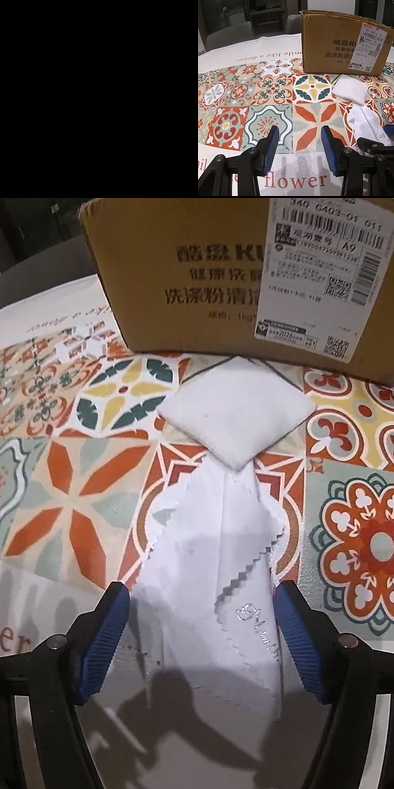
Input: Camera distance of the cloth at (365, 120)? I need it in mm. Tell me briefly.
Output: Measured from the camera, the cloth at (365, 120) is 188 millimetres away.
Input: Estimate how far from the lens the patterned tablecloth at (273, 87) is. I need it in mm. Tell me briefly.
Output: Along the camera's viewing axis, the patterned tablecloth at (273, 87) is 266 millimetres out.
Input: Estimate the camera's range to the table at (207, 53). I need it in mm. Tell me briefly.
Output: From where the picture was taken, the table at (207, 53) is about 555 millimetres away.
